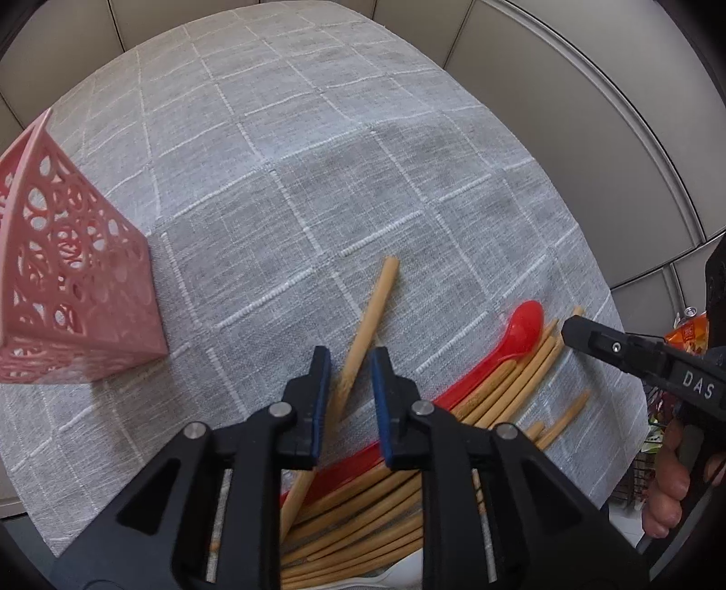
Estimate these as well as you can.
Give me the range from the camera to the cloth-covered desk @ (317, 150).

It's 16.1cm away.

Give me the range from the camera to the spot at pixel (366, 242).

It's 14.7cm away.

Give me the range from the camera to the spot at pixel (472, 223).

It's 16.1cm away.

Give me the range from the camera to the spot at pixel (145, 431).

It's 10.0cm away.

Give me the range from the camera to the spot at pixel (396, 393).

It's 7.9cm away.

Give me the range from the camera to the spot at pixel (264, 422).

It's 6.3cm away.

Depth estimate for the spot at pixel (443, 227), please.

The depth is 15.7cm.

Camera-to-spot at pixel (318, 306) range?

That's 13.3cm.

